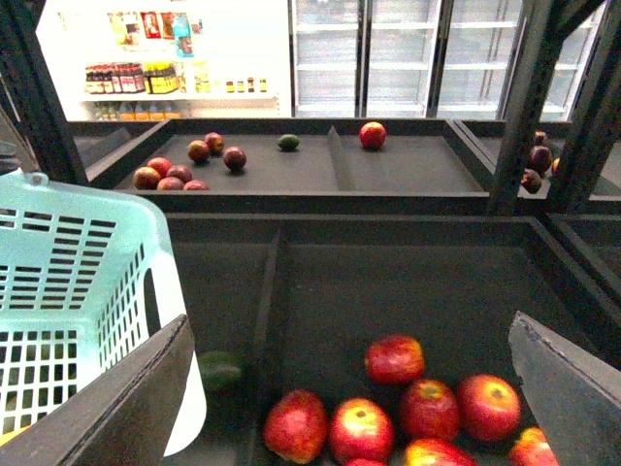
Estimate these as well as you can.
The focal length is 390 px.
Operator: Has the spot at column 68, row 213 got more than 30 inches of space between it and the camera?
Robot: No
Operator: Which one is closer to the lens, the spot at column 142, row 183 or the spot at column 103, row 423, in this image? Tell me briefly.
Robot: the spot at column 103, row 423
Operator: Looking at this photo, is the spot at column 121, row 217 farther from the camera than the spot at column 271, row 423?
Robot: No
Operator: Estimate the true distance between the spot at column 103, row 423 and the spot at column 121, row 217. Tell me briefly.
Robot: Somewhere around 15.7 inches.
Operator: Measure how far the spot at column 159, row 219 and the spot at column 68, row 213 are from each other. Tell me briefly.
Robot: Approximately 3.7 inches.
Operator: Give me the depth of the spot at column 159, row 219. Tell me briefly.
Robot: Somewhere near 16.0 inches.
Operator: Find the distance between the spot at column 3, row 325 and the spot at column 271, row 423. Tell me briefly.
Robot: Around 13.1 inches, point to point.
